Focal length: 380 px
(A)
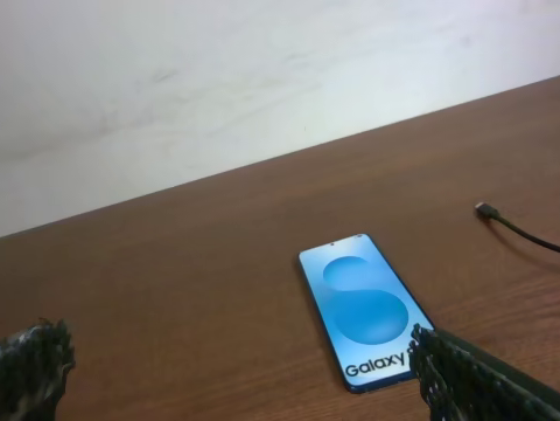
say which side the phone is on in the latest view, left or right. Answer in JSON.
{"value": "right"}
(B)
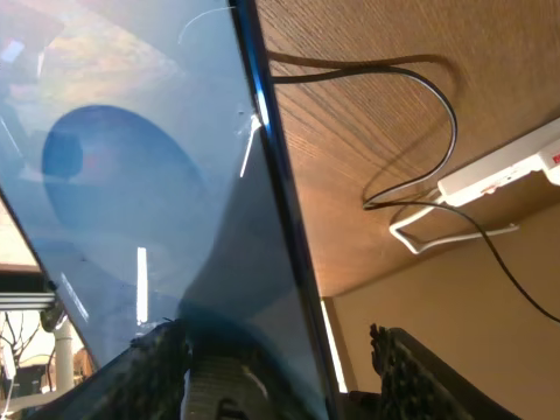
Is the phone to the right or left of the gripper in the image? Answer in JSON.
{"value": "left"}
